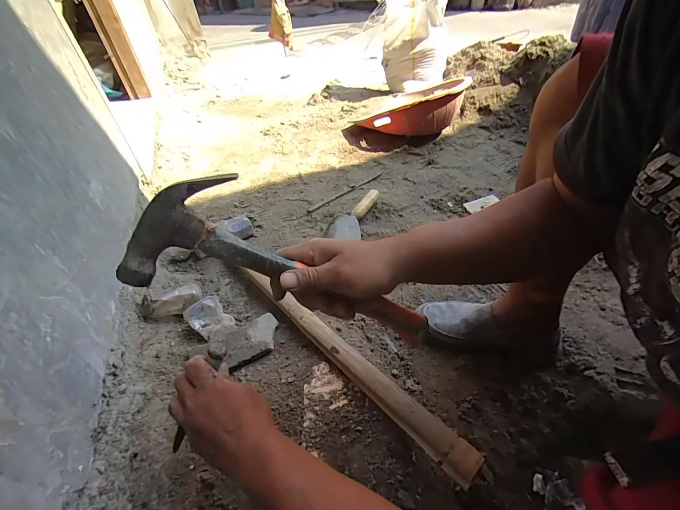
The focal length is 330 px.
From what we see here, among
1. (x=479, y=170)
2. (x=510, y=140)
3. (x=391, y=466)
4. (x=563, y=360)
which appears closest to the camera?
(x=391, y=466)

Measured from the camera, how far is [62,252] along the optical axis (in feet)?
1.326

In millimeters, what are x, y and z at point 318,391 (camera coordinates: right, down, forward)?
(-34, 214, 509)

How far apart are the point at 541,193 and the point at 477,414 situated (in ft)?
1.312

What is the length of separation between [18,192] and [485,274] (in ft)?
1.738

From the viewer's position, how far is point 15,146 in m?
0.393

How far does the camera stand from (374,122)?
3.906 ft

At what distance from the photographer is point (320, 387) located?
1.684ft

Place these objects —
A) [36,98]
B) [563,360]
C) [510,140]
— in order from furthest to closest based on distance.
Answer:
[510,140] > [563,360] > [36,98]

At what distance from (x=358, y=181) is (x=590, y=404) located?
31.08 inches

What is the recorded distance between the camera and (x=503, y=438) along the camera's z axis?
0.539 m

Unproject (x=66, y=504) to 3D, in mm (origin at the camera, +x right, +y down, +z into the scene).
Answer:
(-237, 216, 280)

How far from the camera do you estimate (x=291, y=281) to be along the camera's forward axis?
0.999ft

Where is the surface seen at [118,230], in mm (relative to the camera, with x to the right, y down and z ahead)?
(-405, -44, 597)

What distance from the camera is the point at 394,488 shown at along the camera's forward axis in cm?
40.7

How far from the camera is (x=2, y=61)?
1.431ft

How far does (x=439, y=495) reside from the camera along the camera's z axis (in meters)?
0.411

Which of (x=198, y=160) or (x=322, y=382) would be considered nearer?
(x=322, y=382)

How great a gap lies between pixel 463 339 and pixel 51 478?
1.923ft

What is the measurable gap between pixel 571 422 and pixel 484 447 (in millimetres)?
164

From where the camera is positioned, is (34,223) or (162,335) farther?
(162,335)

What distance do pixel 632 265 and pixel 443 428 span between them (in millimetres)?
289

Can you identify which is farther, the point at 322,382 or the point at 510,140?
the point at 510,140
